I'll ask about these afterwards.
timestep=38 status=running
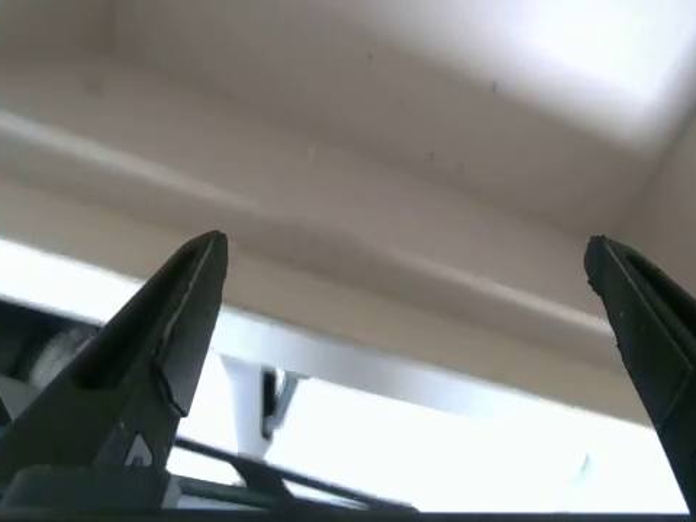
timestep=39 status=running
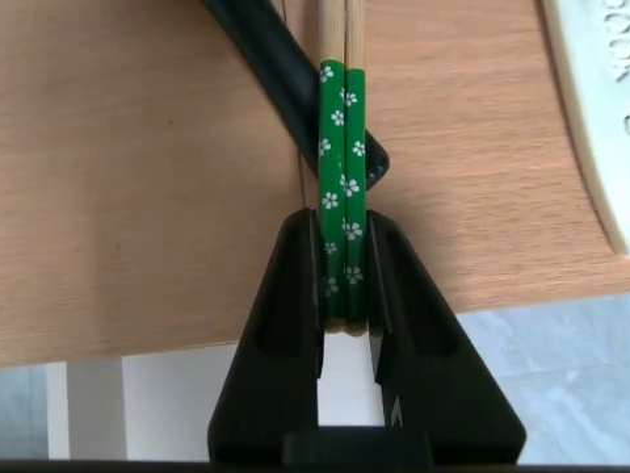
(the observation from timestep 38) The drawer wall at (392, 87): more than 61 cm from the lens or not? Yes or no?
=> no
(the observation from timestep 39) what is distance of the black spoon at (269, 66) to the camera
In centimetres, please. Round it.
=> 16 cm
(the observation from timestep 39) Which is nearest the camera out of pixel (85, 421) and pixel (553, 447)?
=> pixel (85, 421)
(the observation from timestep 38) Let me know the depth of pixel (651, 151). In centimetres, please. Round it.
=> 28 cm
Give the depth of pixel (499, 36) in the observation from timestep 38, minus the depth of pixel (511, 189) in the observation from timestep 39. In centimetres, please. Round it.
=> 9 cm
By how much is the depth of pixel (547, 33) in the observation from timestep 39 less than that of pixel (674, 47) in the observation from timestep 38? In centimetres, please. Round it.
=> 7 cm
